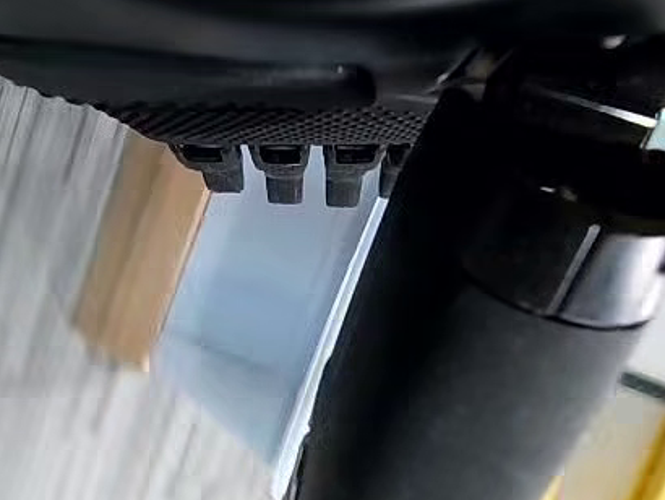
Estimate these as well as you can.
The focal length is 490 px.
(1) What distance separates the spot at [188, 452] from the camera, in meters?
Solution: Depth: 1.260 m.
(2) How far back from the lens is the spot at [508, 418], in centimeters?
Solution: It's roughly 6.1 cm from the lens.
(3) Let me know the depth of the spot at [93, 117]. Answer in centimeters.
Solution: Looks like 73.1 cm.
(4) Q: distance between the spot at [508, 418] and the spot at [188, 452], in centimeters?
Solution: Just about 135.2 cm.
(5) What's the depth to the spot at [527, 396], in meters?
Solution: 0.060 m, roughly.
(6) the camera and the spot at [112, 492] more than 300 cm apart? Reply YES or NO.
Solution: NO
